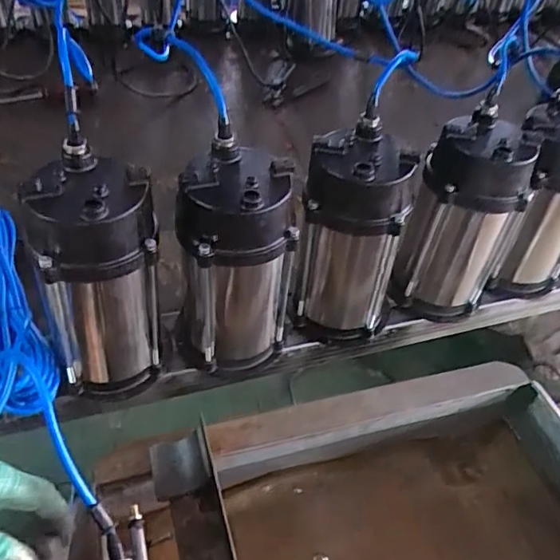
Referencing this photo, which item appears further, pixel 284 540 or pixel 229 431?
pixel 284 540

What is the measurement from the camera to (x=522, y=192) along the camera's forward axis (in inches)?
24.20

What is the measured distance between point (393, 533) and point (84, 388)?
43.0cm

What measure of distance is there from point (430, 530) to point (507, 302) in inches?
13.26

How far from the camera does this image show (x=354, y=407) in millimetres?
639

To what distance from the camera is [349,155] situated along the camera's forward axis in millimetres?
572

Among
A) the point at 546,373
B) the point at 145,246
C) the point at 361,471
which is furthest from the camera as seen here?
the point at 546,373

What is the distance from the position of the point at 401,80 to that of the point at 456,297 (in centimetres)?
71.2

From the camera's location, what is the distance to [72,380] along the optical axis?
0.60 m

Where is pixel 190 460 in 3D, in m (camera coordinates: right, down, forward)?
(-0.094, 0.189, 0.560)

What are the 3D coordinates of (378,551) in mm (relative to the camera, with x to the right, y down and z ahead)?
(126, 348, 687)

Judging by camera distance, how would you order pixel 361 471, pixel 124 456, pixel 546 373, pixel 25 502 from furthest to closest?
pixel 546 373
pixel 361 471
pixel 124 456
pixel 25 502

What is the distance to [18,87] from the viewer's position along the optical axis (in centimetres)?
103.1

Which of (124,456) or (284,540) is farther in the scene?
(284,540)

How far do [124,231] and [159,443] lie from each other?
9.32 inches

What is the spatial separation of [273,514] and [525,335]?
118.1cm

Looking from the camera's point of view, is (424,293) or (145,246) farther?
(424,293)

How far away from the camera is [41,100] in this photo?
1.05m

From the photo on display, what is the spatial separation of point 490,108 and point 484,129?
0.03 meters

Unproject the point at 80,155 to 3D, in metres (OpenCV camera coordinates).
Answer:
(-0.186, -0.116, 0.500)

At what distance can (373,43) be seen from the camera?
47.52 inches

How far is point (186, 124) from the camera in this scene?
46.01 inches

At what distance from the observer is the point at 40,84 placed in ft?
3.34
